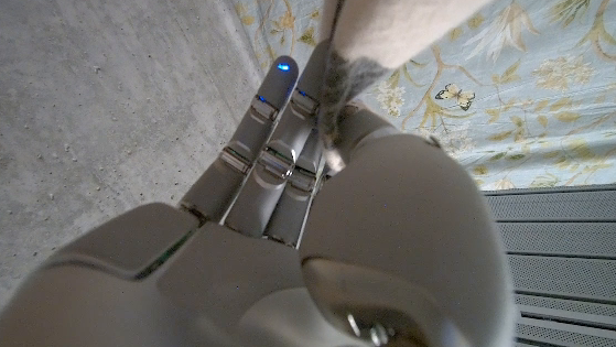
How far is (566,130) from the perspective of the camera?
0.600m

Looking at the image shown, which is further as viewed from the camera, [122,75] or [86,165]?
[122,75]

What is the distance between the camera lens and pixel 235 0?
0.675 metres

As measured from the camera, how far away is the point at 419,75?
0.637 meters

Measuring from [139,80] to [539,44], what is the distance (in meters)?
0.816

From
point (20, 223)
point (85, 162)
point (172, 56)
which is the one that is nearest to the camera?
point (20, 223)

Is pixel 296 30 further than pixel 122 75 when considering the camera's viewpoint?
Yes

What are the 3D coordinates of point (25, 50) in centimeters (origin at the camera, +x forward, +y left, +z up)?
(34.5, 41.5, 16.7)

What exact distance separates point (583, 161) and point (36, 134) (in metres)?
1.102

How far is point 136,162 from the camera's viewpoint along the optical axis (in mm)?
461

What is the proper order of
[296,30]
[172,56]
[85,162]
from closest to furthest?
1. [85,162]
2. [172,56]
3. [296,30]

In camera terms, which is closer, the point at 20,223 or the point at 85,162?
the point at 20,223

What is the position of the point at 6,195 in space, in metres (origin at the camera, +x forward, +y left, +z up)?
(0.314, 0.413, -0.028)

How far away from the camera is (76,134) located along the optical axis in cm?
38.6

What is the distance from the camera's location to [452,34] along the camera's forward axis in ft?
1.865

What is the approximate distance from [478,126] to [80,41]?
2.852 ft

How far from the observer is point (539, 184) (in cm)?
69.3

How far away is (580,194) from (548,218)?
0.696ft

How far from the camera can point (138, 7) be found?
19.41 inches

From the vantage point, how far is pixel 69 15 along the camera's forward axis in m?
0.394

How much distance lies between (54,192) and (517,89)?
91.7 centimetres

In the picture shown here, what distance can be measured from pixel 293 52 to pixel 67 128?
537mm

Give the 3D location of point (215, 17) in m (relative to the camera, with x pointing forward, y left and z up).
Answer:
(0.679, 0.258, 0.399)
